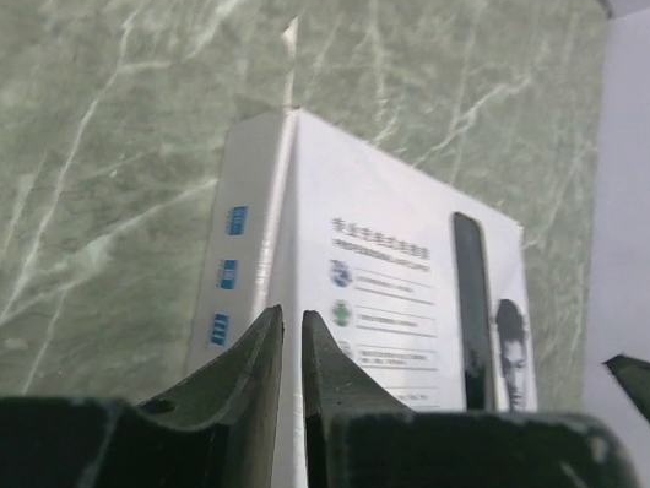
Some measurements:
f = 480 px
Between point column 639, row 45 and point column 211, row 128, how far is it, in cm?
approx. 76.3cm
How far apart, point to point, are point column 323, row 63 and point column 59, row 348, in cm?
approx. 24.8cm
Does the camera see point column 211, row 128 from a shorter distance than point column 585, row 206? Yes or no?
yes
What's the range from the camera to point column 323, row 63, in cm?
approx. 34.2cm
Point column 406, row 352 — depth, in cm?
approx. 27.0cm
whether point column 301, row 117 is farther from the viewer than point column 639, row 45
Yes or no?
no
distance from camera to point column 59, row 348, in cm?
approx. 22.4cm
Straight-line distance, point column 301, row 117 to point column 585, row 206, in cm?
approx. 60.3cm
